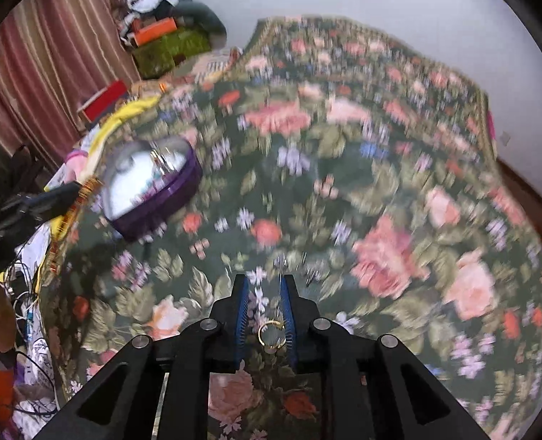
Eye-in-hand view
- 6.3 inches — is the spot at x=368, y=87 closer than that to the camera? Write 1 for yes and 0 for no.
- 0
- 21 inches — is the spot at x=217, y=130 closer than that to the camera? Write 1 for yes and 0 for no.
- 1
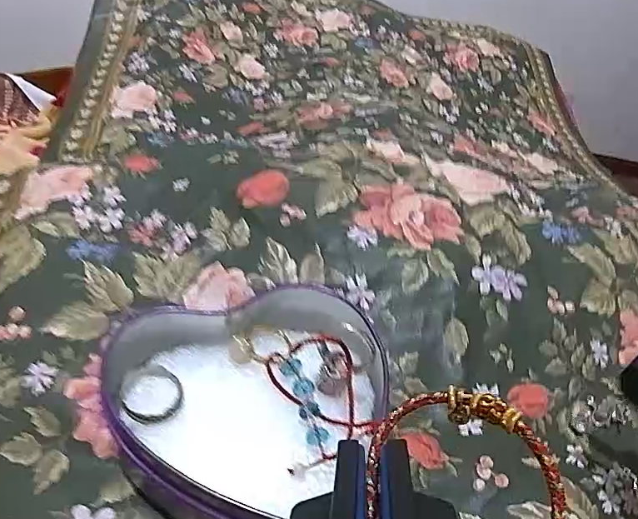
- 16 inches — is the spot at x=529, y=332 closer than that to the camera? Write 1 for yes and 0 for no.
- 1
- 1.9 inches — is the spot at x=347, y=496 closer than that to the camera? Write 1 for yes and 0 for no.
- 0
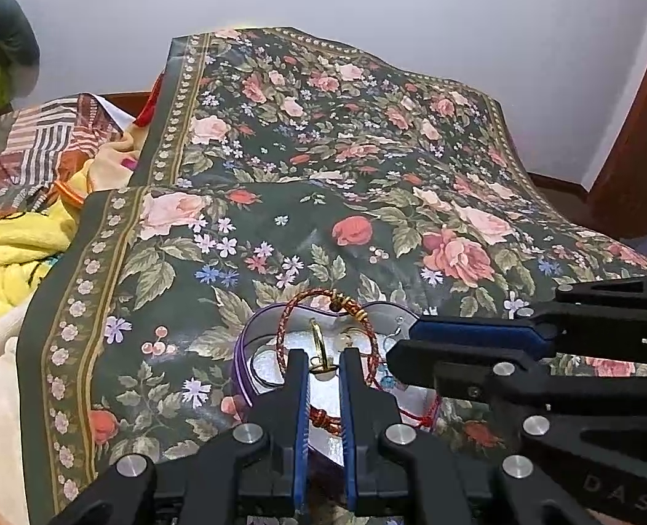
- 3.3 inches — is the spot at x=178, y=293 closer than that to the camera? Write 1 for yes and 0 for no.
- 0
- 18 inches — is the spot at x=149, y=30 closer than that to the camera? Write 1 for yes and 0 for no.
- 0
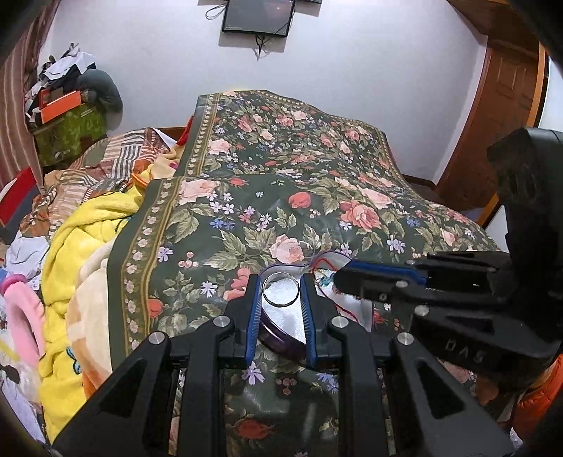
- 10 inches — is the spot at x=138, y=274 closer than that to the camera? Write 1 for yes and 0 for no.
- 1
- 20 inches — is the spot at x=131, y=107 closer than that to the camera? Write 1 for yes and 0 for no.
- 0
